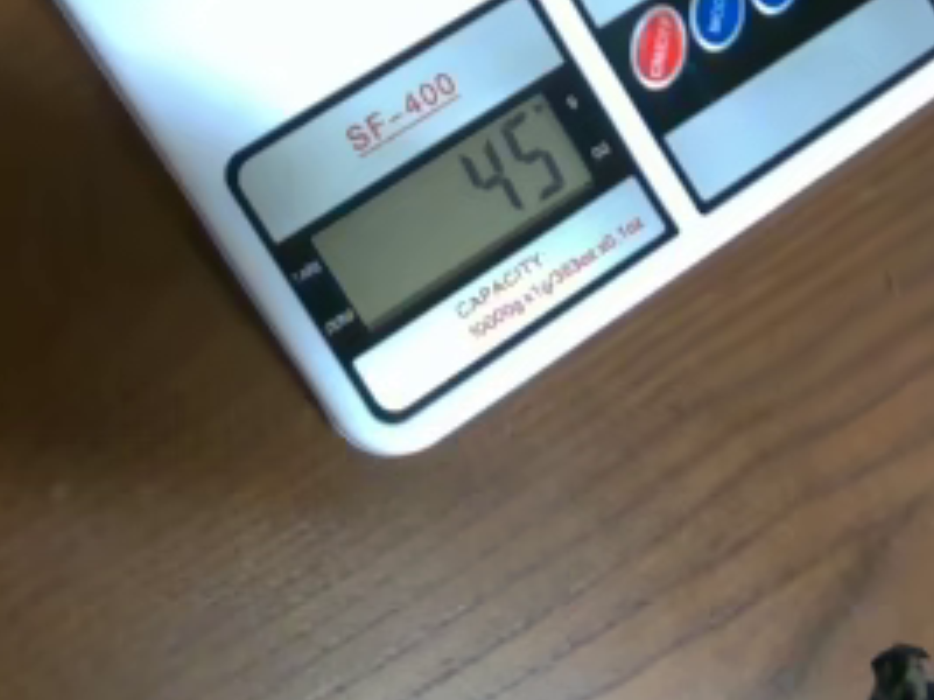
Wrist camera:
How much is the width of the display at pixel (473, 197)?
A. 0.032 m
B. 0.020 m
B. 0.020 m
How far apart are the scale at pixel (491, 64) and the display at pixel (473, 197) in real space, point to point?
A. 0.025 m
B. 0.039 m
A. 0.025 m
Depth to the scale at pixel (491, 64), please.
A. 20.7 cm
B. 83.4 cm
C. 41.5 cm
A. 20.7 cm
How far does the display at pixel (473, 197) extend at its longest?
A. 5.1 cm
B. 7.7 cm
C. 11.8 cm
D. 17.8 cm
A. 5.1 cm
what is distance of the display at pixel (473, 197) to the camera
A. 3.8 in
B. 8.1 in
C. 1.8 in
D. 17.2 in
B. 8.1 in
